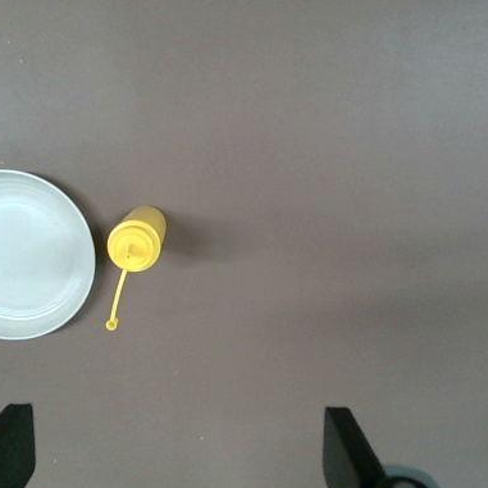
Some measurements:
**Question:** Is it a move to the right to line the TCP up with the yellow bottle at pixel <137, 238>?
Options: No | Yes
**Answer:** No

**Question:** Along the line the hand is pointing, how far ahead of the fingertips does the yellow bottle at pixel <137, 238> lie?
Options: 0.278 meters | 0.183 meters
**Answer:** 0.278 meters

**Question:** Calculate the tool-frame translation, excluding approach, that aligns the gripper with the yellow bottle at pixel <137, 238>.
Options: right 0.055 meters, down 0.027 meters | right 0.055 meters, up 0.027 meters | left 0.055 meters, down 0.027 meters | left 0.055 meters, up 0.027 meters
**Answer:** left 0.055 meters, up 0.027 meters

